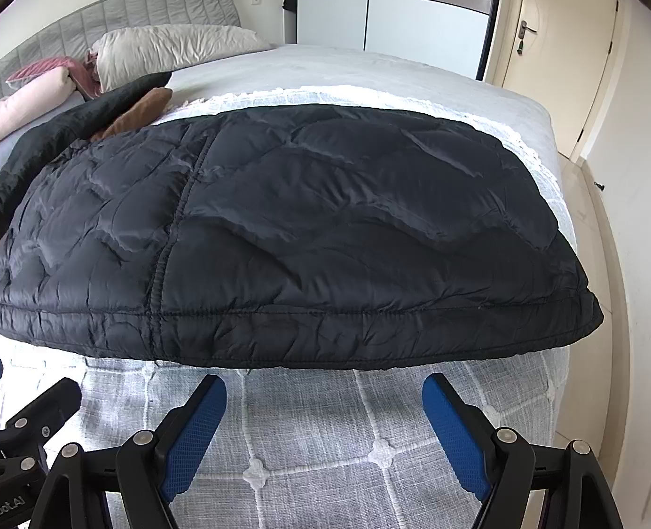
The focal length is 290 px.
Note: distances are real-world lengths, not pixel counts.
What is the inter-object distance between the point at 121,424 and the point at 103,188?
18.2 centimetres

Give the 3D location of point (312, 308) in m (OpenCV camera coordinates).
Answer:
(-0.006, 0.021, 0.140)

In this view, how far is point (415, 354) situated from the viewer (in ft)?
0.462

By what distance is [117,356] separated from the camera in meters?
0.138

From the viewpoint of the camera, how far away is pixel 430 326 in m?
0.141

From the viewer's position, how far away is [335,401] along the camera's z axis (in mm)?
154

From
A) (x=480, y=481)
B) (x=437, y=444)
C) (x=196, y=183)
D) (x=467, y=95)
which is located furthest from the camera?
(x=467, y=95)

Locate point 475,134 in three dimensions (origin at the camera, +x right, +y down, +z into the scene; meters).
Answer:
(0.151, -0.137, 0.248)

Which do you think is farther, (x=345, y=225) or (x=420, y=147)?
(x=420, y=147)

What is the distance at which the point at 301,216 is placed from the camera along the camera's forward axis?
0.162m

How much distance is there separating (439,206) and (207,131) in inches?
7.74

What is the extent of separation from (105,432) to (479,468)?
207 millimetres

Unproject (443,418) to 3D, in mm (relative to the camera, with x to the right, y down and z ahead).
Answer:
(44, 55, 90)

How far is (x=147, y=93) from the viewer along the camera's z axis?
1.661ft

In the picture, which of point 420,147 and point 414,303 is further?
point 420,147

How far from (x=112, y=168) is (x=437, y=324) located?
0.280 meters

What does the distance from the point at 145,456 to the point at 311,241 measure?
12.4 centimetres

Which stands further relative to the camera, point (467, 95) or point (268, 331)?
point (467, 95)

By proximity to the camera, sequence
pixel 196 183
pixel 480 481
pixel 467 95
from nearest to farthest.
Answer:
pixel 480 481 < pixel 196 183 < pixel 467 95

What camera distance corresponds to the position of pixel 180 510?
0.100 m

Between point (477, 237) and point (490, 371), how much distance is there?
0.090 m

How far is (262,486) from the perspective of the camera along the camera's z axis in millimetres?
117

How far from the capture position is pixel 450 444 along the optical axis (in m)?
0.080
